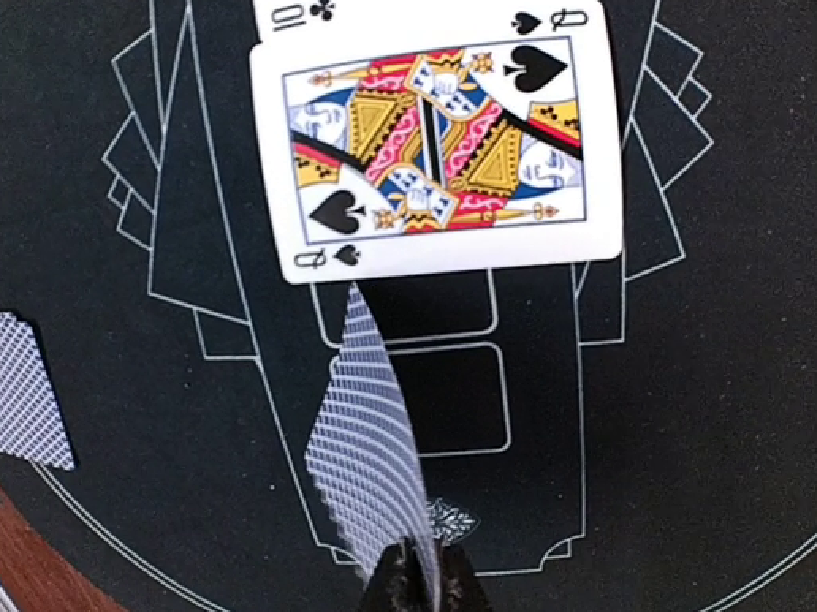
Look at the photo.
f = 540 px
Compared to 4.1 inches, is the card at (429, 147) wider? nope
What distance is the card at (429, 147) from the camera at? approximately 4.8 inches
